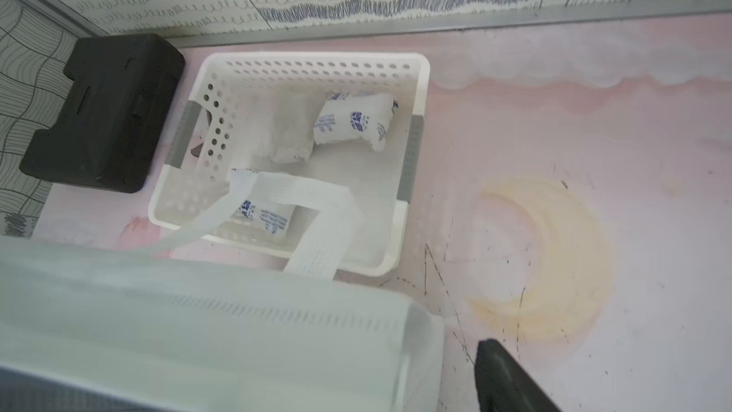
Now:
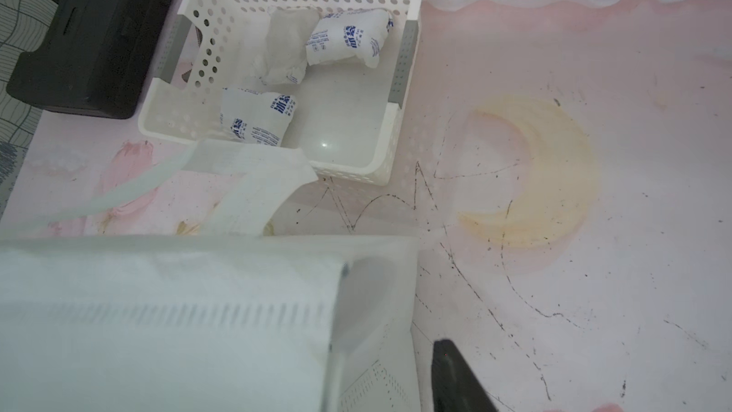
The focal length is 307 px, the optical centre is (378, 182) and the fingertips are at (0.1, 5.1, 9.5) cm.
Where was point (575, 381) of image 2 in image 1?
out of view
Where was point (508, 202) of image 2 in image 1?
[521, 290]
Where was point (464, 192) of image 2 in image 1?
[475, 277]
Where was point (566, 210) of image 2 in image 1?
[581, 300]
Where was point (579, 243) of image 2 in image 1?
[596, 336]
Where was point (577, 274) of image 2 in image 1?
[597, 371]
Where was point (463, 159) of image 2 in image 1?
[472, 241]
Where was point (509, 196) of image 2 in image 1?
[522, 283]
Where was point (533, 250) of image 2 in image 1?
[550, 342]
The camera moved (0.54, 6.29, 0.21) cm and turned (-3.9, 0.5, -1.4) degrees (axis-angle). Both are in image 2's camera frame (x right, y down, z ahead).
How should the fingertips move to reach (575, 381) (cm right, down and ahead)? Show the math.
In image 1: out of view, so can't triangulate
Estimated depth ~ 26.3 cm
Right of the camera ~ 16.9 cm
Down from the camera ~ 15.9 cm
From the fingertips = (right, down, depth) - fingertips = (16.9, 15.9, 26.3) - (0.1, 5.1, 9.5) = (16.8, 10.8, 16.8) cm
If I closed now, would that point be between the fingertips? no
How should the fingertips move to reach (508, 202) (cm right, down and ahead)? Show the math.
In image 1: (521, 290)
Lens distortion: small, but non-square pixels can throw off triangulation
Estimated depth ~ 30.9 cm
Right of the camera = (x - centre x) * depth / focal length = (508 - 378) * 30.9 / 307 = 13.1 cm
Down from the camera = (y - centre y) * depth / focal length = (202 - 182) * 30.9 / 307 = 2.0 cm
From the fingertips = (right, down, depth) - fingertips = (13.1, 2.0, 30.9) - (0.1, 5.1, 9.5) = (13.0, -3.1, 21.4) cm
If I closed now, would that point be between the fingertips? no
